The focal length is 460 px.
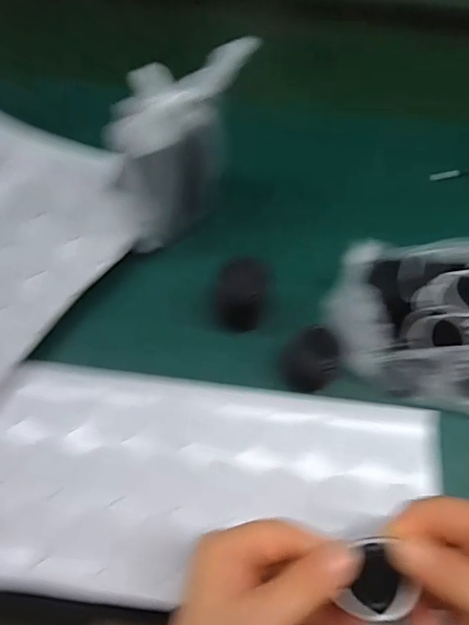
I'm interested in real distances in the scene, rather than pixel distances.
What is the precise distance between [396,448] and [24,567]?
256 millimetres

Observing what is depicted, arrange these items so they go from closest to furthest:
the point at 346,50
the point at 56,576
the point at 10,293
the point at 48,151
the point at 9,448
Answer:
the point at 56,576, the point at 9,448, the point at 10,293, the point at 48,151, the point at 346,50

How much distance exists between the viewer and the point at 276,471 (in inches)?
12.49

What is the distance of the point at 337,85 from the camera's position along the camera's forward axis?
734 mm

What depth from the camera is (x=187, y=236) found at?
0.384 meters

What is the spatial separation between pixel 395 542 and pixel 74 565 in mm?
198

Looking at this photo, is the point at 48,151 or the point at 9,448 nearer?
the point at 9,448

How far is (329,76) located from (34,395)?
26.06 inches

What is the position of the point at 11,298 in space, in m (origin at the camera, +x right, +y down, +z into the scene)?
(-0.174, -0.011, 0.357)

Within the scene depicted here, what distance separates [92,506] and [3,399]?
0.099m

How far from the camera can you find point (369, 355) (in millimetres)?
336

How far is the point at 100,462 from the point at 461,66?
0.729m

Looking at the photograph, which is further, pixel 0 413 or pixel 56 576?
pixel 0 413

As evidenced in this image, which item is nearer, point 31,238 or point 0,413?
point 0,413

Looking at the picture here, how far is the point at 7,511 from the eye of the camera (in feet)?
0.993

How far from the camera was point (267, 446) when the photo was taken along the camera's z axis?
0.327 metres

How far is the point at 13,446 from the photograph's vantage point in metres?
0.318

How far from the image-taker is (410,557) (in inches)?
8.75

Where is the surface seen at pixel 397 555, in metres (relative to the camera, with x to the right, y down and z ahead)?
(0.080, 0.119, 0.225)

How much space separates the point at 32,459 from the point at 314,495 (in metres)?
0.194

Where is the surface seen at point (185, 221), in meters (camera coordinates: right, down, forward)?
(-0.040, -0.073, 0.368)

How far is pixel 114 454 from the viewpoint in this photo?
323mm

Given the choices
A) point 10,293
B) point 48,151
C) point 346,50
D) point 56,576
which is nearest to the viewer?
point 56,576
